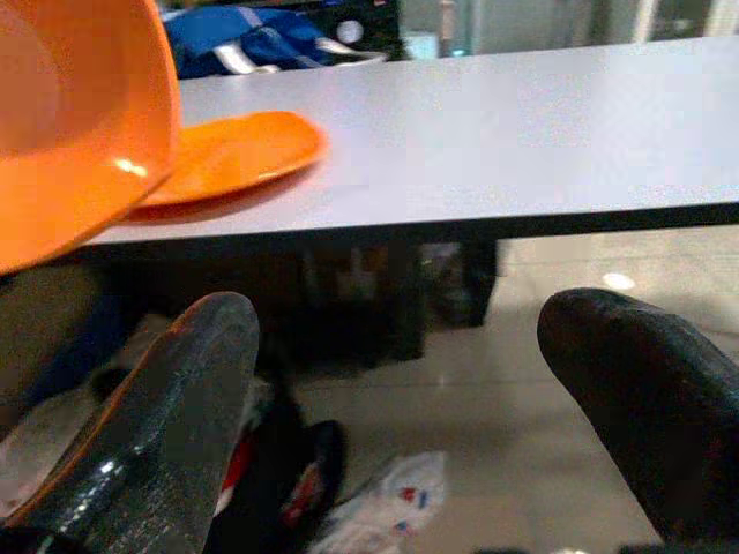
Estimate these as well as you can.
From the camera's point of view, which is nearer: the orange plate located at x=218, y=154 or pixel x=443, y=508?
the orange plate located at x=218, y=154

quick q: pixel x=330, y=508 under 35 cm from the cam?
no

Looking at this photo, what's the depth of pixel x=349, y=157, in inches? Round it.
about 15 in

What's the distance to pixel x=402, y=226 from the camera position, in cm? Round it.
about 28 cm

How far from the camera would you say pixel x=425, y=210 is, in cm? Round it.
about 29 cm

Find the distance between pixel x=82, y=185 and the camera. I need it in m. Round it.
about 0.25 m

